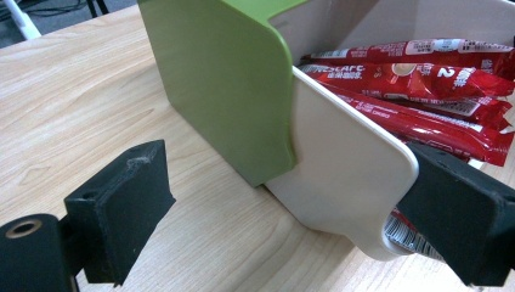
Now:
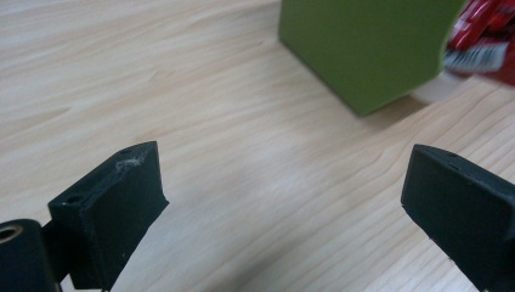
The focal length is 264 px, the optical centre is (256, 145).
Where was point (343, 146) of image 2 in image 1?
[236, 224]
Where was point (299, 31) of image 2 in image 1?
[181, 100]
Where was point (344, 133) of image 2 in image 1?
[238, 206]
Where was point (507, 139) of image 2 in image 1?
hidden
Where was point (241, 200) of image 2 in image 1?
out of view
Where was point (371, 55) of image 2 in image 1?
[239, 135]
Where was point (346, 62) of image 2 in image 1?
[225, 136]
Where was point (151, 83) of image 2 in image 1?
[22, 187]
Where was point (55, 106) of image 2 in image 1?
out of view
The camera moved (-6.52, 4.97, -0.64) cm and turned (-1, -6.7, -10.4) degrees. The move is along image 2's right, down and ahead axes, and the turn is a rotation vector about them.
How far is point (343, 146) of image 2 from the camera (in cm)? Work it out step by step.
Match in image 1: (236, 224)
Lens distortion: small
Without the rotation = (236, 224) rotated by (1, 6.7, 10.4) degrees = (253, 217)
Parallax in x = 253 − 343 = -90 px
Pixels from centre = 253 − 256 = -3 px
Depth = (focal length × move right − pixels from centre × move ahead) ÷ parallax = (264 × (-6.52) − (-3) × (-0.64)) ÷ (-90) = (-1721.28 − 1.92) ÷ (-90) = -1723.2 ÷ (-90) = 19.1 cm
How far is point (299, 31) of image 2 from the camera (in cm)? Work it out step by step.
Match in image 1: (181, 100)
Lens distortion: small
Without the rotation = (181, 100) rotated by (1, 6.7, 10.4) degrees = (223, 87)
Parallax in x = 223 − 299 = -76 px
Pixels from centre = 223 − 256 = -33 px
Depth = (focal length × move right − pixels from centre × move ahead) ÷ parallax = (264 × (-6.52) − (-33) × (-0.64)) ÷ (-76) = (-1721.28 − 21.12) ÷ (-76) = -1742.4 ÷ (-76) = 22.9 cm
